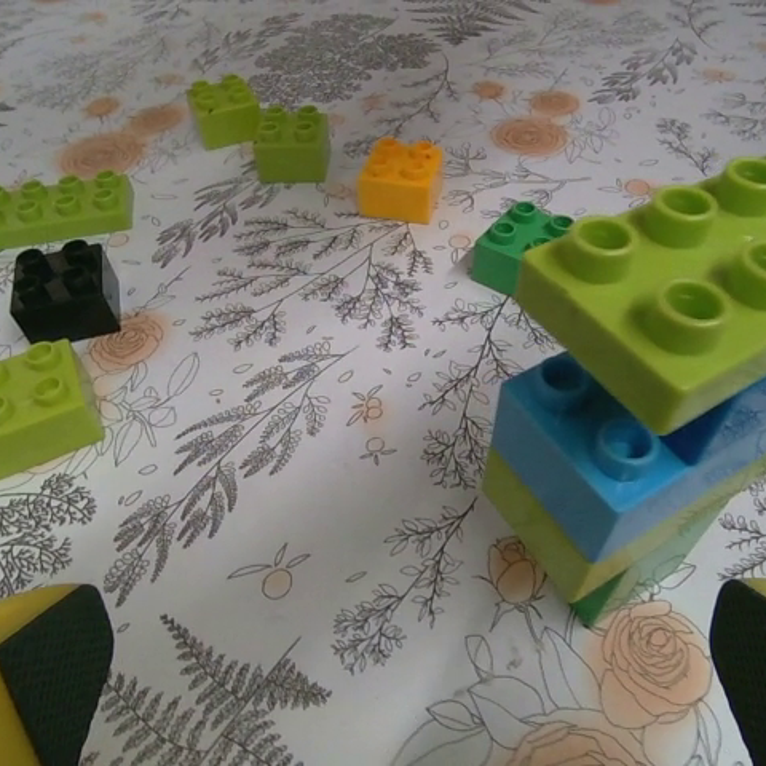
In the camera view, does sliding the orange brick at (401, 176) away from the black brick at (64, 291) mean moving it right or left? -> Right
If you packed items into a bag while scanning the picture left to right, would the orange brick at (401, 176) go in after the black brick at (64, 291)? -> Yes
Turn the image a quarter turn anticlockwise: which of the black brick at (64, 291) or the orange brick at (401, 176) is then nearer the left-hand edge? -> The orange brick
